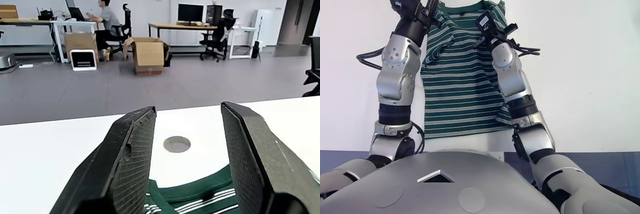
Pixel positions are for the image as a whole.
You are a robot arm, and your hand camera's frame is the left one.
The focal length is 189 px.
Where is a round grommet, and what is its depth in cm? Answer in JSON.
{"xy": [175, 143], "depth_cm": 38.2}
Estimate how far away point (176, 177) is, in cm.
30.3
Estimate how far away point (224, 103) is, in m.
0.092
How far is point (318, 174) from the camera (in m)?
0.326
